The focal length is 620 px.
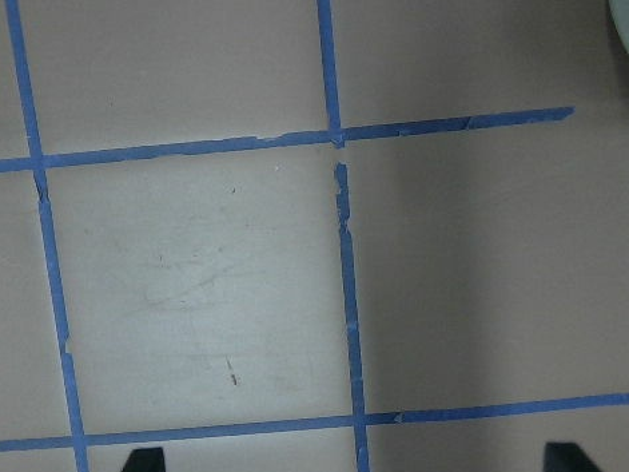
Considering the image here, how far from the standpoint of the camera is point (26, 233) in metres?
0.492

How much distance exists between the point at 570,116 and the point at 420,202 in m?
0.131

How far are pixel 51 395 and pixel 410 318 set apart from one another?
0.305 m

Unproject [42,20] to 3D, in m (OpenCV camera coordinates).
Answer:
(-0.207, -0.164, 0.467)

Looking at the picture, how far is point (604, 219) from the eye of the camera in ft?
1.615

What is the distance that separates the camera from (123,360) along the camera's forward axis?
20.03 inches

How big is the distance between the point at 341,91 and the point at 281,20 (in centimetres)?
6.9

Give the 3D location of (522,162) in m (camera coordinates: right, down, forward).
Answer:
(0.162, -0.057, 0.485)

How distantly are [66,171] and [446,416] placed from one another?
1.205 ft

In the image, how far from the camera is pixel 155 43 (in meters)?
0.470

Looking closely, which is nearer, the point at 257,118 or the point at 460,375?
the point at 257,118

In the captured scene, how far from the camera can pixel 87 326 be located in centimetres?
50.4

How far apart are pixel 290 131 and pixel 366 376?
0.208 metres

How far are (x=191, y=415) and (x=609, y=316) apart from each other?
1.153 feet

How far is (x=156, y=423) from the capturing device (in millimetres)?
518

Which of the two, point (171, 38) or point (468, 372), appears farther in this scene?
point (468, 372)

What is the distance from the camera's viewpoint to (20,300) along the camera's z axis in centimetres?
50.0

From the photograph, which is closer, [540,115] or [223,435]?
[540,115]

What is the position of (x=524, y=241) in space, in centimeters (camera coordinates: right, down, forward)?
(16.6, 0.4, 49.5)

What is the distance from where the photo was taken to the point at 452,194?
48.9cm

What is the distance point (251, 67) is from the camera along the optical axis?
473mm
